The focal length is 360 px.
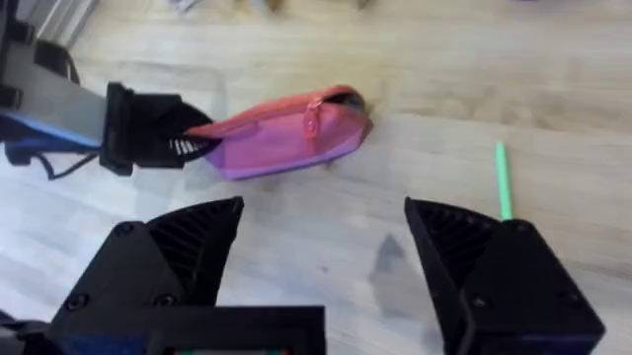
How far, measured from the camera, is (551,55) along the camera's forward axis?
1.330ft

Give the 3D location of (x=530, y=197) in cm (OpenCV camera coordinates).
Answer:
(22.0, 2.7, 37.7)

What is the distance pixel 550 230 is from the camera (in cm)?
36.3

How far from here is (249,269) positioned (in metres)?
0.480

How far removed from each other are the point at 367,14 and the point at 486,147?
254 mm

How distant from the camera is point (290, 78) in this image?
1.750 ft

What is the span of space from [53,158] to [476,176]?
2.441ft

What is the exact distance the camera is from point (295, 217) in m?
0.473

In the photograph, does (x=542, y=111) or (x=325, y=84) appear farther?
(x=325, y=84)

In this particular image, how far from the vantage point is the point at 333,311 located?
42.5cm

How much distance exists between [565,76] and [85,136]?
51.7 centimetres

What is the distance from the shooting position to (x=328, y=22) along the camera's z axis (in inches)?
21.07

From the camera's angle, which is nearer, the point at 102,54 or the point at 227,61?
the point at 227,61

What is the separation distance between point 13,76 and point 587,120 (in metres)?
0.545

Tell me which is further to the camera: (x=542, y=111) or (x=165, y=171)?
(x=165, y=171)

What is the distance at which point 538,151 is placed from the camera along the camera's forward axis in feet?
1.264

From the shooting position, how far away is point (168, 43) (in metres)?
0.658

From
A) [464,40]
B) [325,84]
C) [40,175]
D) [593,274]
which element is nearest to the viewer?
[593,274]

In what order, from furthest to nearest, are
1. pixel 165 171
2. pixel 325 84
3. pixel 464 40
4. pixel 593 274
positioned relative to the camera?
pixel 165 171 → pixel 325 84 → pixel 464 40 → pixel 593 274

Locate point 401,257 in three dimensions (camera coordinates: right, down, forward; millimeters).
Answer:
(92, 98, 411)

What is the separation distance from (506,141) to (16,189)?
2.842ft

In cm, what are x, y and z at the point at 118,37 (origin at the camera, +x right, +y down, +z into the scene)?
(-40.5, -27.0, 72.2)

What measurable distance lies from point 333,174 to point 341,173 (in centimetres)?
1.1
